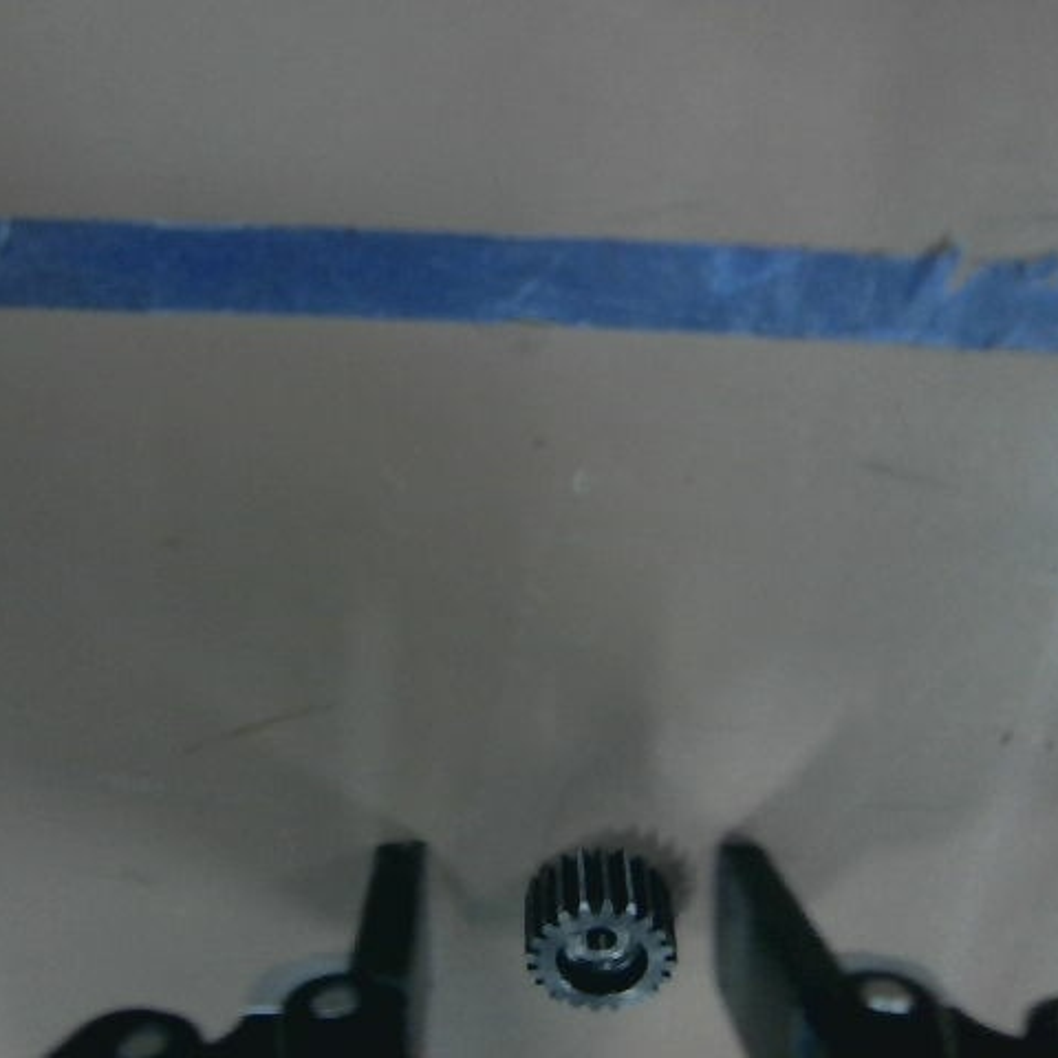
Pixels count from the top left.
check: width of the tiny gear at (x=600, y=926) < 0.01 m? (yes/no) No
